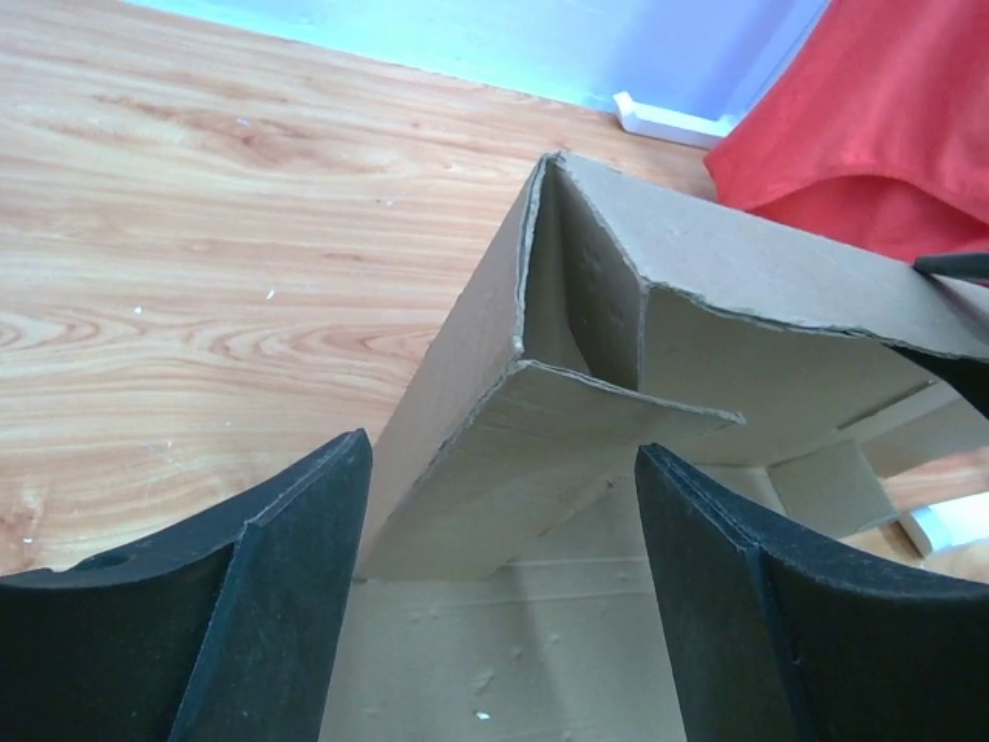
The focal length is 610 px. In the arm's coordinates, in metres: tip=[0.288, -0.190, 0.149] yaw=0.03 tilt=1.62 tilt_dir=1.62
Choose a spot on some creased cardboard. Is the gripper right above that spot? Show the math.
Creased cardboard: pixel (547, 385)
Going straight down, the gripper lands at: (501, 451)
Error right in the picture ~ 0.001 m
Error up in the picture ~ 0.000 m
Picture right, in the arm's axes = (cos(yaw), sin(yaw)) = (cos(0.03), sin(0.03)) = (1.000, 0.030)
Picture up, in the arm's axes = (-sin(yaw), cos(yaw)) = (-0.030, 1.000)
Move = error right * picture right + error up * picture up = 0.001 * (1.000, 0.030) + 0.000 * (-0.030, 1.000) = (0.001, 0.000) m
Goal = tip + move = (0.288, -0.190) + (0.001, 0.000) = (0.289, -0.190) m
Distance to move = sqrt(0.001**2 + 0.000**2) = 0.001 m
Lined up (within 0.02 m)? 0.001 < 0.02, so yes
